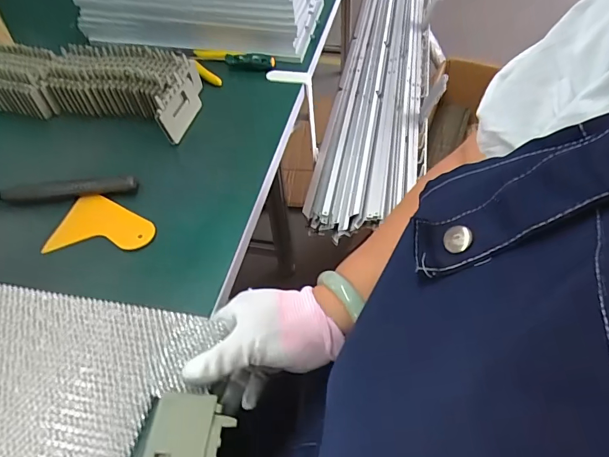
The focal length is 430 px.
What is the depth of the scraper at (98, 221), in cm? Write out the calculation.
Edges: (49, 237), (156, 233)
Actual size ≈ 11.0 cm
Apparent size = √((156 − 49)² + (237 − 233)²) = 107 px
Depth = focal length × actual size ÷ apparent size = 430 × 11.0 ÷ 107 = 44.2 cm
